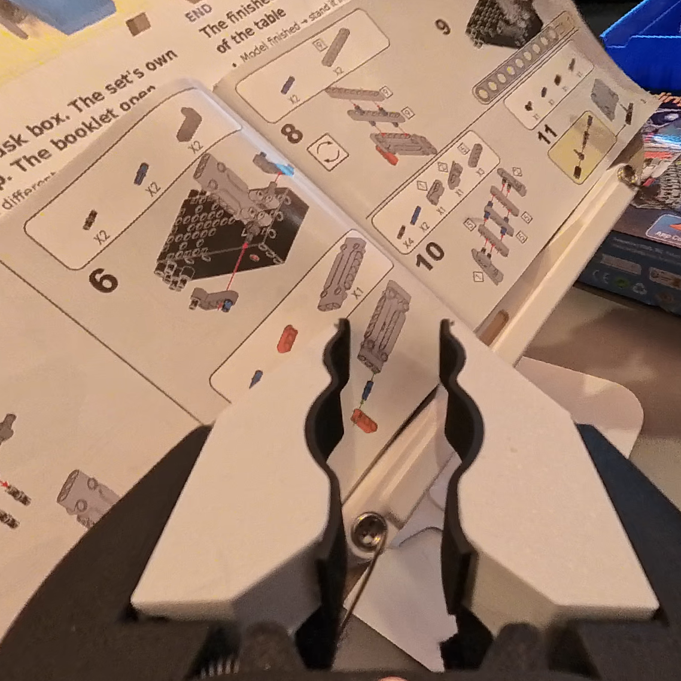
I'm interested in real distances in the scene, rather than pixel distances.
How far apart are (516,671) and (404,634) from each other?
0.257 m

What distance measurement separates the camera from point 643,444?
0.960 feet

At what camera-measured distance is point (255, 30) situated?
194 mm

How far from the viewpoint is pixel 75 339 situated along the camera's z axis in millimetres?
138

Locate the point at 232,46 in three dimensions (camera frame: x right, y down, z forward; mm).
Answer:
(-37, -104, 189)

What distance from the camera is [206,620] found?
6.2 centimetres

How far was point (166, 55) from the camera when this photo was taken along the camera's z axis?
0.180 meters

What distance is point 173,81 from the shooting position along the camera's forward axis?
17.9cm

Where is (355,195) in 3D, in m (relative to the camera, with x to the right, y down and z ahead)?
(0.007, -0.051, 0.178)

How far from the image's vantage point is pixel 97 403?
13.6cm

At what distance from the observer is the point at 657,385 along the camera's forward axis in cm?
31.7

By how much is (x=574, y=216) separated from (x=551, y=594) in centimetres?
18.6

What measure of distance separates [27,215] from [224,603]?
0.409 ft

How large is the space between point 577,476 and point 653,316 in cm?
35.4

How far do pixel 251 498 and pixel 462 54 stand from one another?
0.705 feet

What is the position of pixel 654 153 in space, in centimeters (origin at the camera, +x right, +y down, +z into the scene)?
(27.3, -16.0, 40.0)

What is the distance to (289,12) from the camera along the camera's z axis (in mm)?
200
